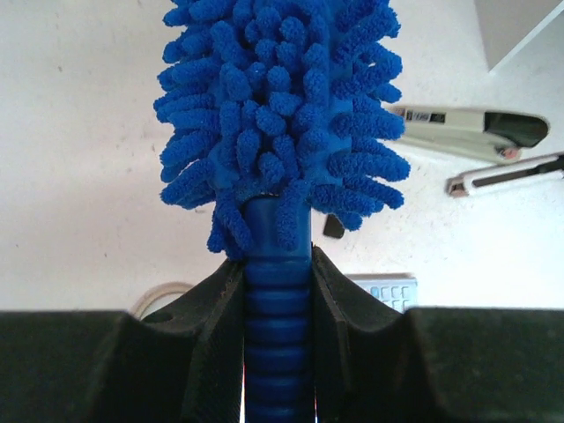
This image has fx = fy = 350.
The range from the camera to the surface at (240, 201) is 11.7 cm.
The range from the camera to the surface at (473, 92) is 42.4 cm.
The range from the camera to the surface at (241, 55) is 11.5 cm.
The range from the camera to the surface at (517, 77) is 43.2 cm.
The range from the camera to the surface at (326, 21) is 11.1 cm.
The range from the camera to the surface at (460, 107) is 41.8 cm.
